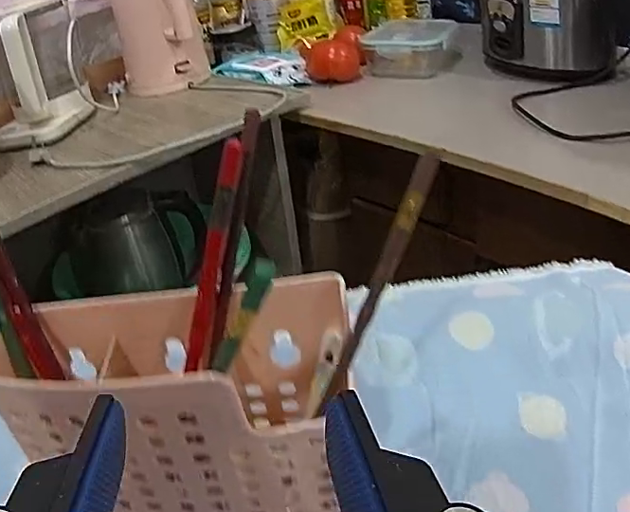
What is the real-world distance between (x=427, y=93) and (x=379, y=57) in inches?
5.21

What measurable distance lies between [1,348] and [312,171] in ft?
2.647

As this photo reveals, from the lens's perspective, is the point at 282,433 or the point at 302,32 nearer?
the point at 282,433

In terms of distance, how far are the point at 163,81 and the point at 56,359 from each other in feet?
2.451

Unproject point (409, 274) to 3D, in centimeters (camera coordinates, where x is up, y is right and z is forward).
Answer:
(-3.2, 17.1, 104.9)

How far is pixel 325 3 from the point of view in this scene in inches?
40.56

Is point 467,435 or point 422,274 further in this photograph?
point 422,274

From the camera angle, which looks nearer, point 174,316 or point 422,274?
point 174,316

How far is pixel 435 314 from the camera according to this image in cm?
46.0

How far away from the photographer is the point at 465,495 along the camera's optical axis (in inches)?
13.06

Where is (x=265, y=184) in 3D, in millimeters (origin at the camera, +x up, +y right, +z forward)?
(119, -81, 975)

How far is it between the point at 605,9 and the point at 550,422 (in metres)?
0.740

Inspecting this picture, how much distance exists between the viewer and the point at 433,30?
3.151 feet

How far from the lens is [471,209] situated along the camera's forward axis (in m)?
0.855

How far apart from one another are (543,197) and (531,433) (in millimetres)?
412

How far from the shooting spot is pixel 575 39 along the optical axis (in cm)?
82.5

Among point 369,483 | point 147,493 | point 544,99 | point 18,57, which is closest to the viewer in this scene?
point 369,483

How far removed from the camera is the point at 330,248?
44.43 inches

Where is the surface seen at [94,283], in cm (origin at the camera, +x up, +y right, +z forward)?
(-4.7, -36.9, 93.9)

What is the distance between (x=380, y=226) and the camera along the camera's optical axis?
3.417 ft

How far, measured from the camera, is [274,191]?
977mm

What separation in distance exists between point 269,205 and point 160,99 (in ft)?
0.853

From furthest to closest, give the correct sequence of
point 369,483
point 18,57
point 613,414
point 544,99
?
point 544,99 → point 18,57 → point 613,414 → point 369,483
